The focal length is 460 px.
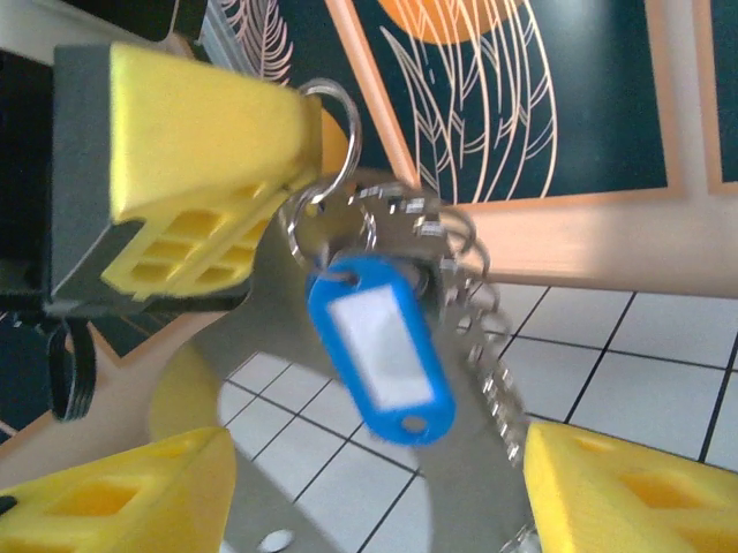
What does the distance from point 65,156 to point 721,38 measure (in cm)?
46.6

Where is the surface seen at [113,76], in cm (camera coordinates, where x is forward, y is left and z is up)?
(8.4, 4.8, 3.8)

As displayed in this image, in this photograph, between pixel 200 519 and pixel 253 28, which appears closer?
pixel 200 519

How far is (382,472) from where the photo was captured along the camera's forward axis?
0.44 metres

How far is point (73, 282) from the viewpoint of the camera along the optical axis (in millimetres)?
99

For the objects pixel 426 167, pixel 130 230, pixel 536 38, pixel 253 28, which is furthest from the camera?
pixel 253 28

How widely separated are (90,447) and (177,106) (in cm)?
71.6

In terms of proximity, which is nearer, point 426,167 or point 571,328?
point 571,328

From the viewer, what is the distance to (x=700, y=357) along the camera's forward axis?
40.1 centimetres

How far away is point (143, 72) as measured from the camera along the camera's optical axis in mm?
83

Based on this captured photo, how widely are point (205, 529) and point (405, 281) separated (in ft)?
0.19

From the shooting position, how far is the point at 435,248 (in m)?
0.09

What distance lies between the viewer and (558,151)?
0.50m

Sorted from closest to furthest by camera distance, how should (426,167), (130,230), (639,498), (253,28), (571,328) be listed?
(639,498) < (130,230) < (571,328) < (426,167) < (253,28)

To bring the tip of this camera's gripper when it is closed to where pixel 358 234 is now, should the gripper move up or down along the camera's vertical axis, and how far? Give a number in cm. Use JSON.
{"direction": "up", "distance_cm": 4.3}

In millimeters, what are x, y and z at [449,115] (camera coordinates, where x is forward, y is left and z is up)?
(562, -100, 205)

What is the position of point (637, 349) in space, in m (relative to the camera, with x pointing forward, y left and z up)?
(0.438, -0.260, -0.066)

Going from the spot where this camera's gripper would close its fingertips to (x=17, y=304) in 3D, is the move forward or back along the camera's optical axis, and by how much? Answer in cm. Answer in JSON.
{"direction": "forward", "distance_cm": 2.8}

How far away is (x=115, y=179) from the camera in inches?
3.26

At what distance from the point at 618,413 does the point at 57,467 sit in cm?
69.4

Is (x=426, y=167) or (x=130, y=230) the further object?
(x=426, y=167)

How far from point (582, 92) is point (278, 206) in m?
0.46

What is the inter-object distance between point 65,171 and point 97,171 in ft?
0.06

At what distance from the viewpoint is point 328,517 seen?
0.42m

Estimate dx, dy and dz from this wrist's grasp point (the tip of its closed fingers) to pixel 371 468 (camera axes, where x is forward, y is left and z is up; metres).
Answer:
(0.356, -0.001, -0.151)

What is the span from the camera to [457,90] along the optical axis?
53.5 centimetres

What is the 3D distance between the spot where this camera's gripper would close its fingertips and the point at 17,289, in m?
0.10
